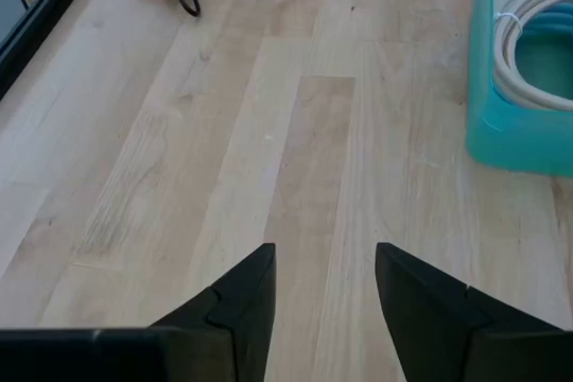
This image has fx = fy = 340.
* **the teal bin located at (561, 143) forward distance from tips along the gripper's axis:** 10.7 centimeters
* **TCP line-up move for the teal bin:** right: 15.2 centimeters and up: 1.4 centimeters
